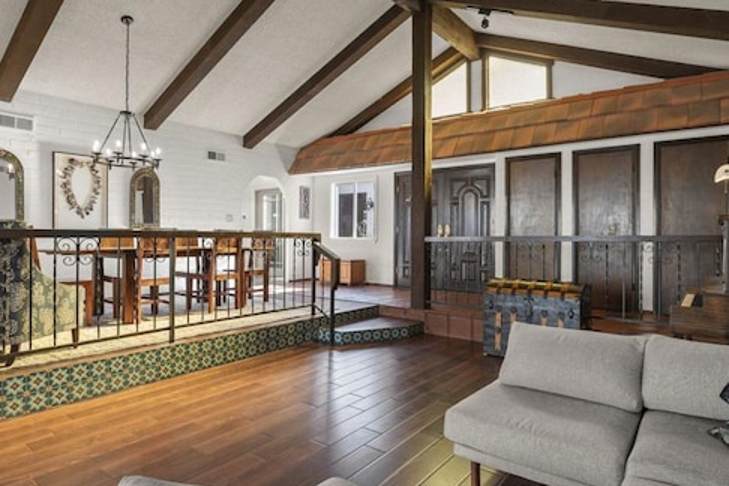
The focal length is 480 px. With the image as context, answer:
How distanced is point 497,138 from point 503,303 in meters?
3.02

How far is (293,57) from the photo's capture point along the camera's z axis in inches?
266

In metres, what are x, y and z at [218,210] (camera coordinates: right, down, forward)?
(-2.51, -0.56, 8.07)

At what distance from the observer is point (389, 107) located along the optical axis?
875 centimetres

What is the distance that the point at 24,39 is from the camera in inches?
190

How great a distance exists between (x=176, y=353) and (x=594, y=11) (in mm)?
4863

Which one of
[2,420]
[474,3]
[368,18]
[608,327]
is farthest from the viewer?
[368,18]

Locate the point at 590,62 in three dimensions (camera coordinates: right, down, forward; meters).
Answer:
(3.00, -2.41, 6.38)

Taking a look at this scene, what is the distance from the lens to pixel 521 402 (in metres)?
2.24

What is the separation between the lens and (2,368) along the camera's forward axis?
10.2 feet

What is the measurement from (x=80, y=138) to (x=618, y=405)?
6895mm

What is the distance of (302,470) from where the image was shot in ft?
7.82

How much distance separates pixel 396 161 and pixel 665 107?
11.7 ft

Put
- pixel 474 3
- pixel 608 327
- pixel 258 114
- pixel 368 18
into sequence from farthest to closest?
pixel 258 114, pixel 368 18, pixel 474 3, pixel 608 327

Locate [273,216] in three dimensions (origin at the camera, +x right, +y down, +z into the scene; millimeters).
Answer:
(-1898, -550, 9847)

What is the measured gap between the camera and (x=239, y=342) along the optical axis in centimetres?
434

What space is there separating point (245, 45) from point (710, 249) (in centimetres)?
613

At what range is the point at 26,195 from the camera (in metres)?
5.80

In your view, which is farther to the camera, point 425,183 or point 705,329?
point 425,183

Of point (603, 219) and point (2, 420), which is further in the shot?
point (603, 219)

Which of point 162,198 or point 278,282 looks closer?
point 162,198

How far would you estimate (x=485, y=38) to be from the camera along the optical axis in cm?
711

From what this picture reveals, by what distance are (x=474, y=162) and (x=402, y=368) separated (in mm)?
4159
